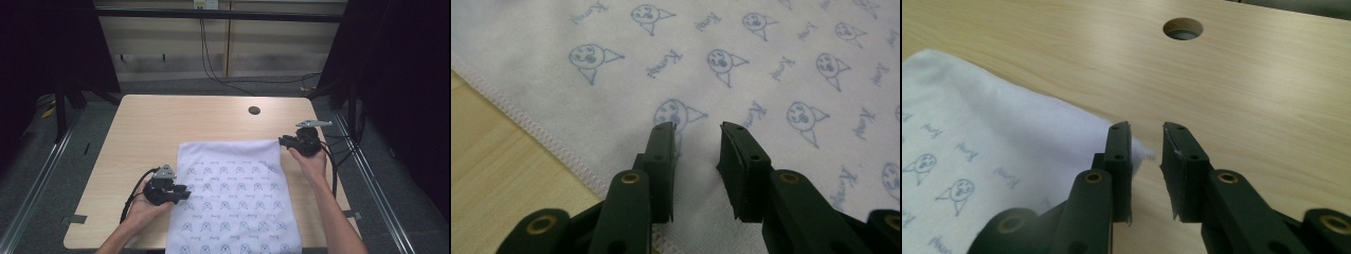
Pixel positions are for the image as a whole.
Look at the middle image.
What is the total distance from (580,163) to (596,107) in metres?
0.027

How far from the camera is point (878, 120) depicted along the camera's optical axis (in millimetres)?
154

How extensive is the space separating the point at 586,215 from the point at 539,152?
0.064 meters

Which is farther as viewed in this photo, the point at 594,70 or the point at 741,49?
the point at 741,49

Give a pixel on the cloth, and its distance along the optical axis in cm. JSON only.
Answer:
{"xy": [769, 68], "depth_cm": 15.5}

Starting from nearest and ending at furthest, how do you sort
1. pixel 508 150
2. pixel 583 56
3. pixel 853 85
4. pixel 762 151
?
1. pixel 762 151
2. pixel 508 150
3. pixel 583 56
4. pixel 853 85

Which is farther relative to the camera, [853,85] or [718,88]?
[853,85]

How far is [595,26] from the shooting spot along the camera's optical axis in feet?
0.485

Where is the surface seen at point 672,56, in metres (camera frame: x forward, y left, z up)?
(0.138, 0.002, 0.043)

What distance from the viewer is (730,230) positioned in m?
0.090

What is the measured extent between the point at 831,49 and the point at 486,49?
9.29 inches

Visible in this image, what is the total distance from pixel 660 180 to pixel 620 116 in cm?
4.4

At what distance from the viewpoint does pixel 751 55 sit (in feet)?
0.518

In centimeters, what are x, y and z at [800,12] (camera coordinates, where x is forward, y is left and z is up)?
(19.1, -10.4, 9.5)

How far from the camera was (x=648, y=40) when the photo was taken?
5.85 inches

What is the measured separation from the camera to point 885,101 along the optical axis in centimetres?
16.6

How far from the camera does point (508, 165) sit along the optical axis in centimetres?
10.4

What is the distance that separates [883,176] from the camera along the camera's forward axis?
125mm
